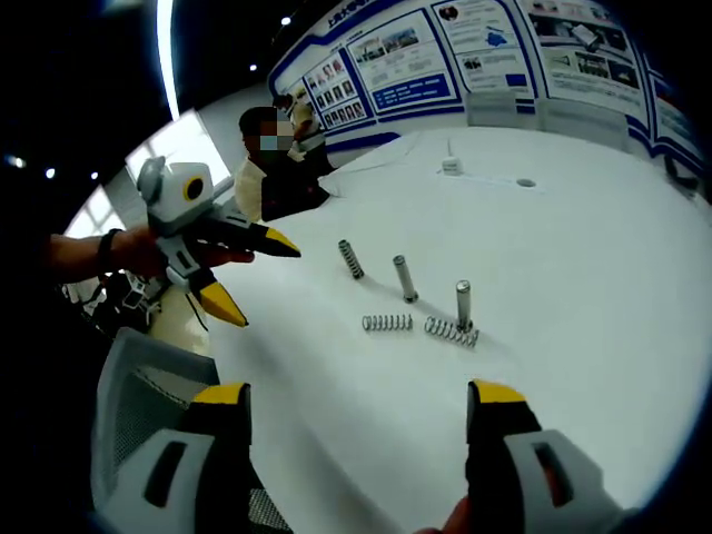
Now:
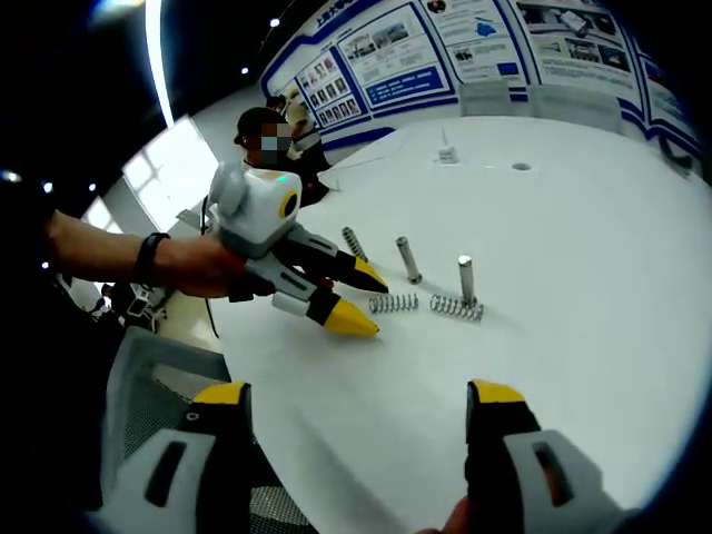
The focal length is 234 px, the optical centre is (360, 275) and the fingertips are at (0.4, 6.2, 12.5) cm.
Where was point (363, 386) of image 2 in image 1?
[356, 397]
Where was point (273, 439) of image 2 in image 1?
[264, 443]
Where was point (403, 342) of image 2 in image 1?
[396, 361]
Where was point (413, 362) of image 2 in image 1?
[404, 383]
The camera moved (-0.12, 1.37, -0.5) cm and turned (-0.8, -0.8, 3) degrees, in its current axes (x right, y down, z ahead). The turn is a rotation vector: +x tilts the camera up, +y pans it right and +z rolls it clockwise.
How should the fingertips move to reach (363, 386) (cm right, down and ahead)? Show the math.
In image 1: (356, 397)
Lens distortion: too large to triangulate
Depth ≈ 19.2 cm
Right of the camera ≈ 0.3 cm
Down from the camera ≈ 9.9 cm
Offset = (right, down, depth) − fingertips = (0.3, 9.9, 19.2) − (0.4, 6.2, 12.5) = (-0.1, 3.7, 6.7) cm
Between the fingers? no
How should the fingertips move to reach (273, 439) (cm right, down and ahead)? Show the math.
In image 1: (264, 443)
Lens distortion: too large to triangulate
Depth ≈ 17.7 cm
Right of the camera ≈ -8.6 cm
Down from the camera ≈ 16.2 cm
Offset = (right, down, depth) − fingertips = (-8.6, 16.2, 17.7) − (0.4, 6.2, 12.5) = (-9.0, 10.0, 5.2) cm
Between the fingers? no
